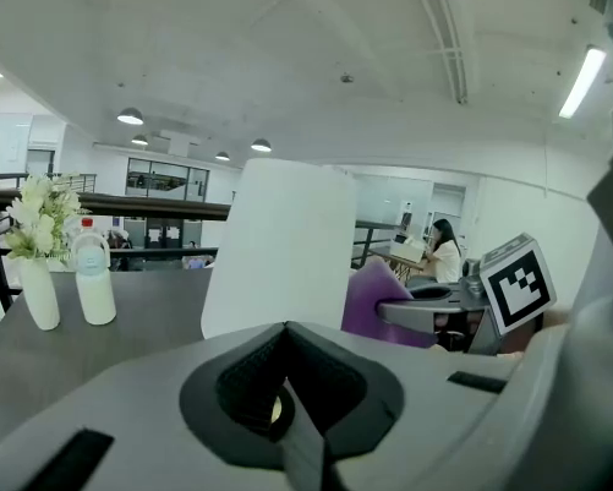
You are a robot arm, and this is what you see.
Work out how far the surface at 224,129 is from the camera's viewpoint.
Approximately 490 cm.
Work out how far the surface at 383,271 is from the camera's viewpoint.
Approximately 23 cm.
Work out how far the surface at 295,104 is from the camera's viewpoint.
Approximately 358 cm.
Work out how far the surface at 273,94 is from the camera's viewpoint.
Approximately 325 cm.
Work out how far the surface at 185,305 is from the camera's viewpoint.
Approximately 47 cm.
Work out how far the surface at 414,192 is from the camera's viewpoint.
Approximately 432 cm.
distance camera the surface at 191,129
It's about 459 cm away.
What is the Euclidean distance between the surface at 414,192 and the surface at 191,129?
Approximately 695 cm.
